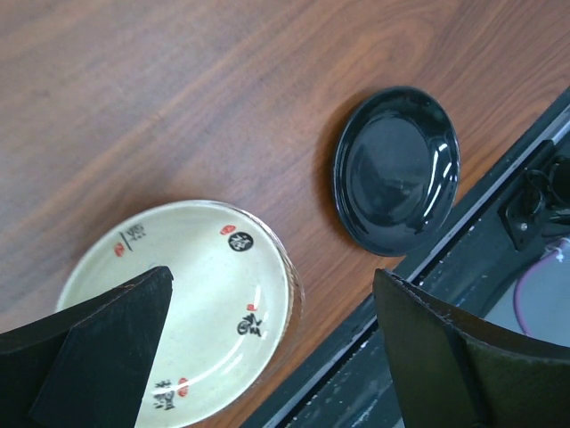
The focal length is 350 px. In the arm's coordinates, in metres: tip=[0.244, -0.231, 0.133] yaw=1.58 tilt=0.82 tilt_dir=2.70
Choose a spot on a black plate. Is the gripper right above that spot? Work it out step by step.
Black plate: pixel (396, 156)
Spot straight below the gripper: (214, 235)
Offset right in the picture ≈ 0.174 m
Offset up in the picture ≈ 0.059 m
Picture right, in the arm's axes = (cos(yaw), sin(yaw)) = (cos(1.58), sin(1.58)) = (-0.009, 1.000)
Picture up, in the arm's axes = (-sin(yaw), cos(yaw)) = (-1.000, -0.009)
Move = offset right × picture right + offset up × picture up = 0.174 × (-0.009, 1.000) + 0.059 × (-1.000, -0.009) = (-0.061, 0.173) m
Goal = tip + move = (0.244, -0.231) + (-0.061, 0.173) = (0.183, -0.058) m
Length of the move = √((-0.061)² + 0.173²) = 0.183 m
Lined up (within 0.02 m)? 0.183 ≥ 0.02, so no
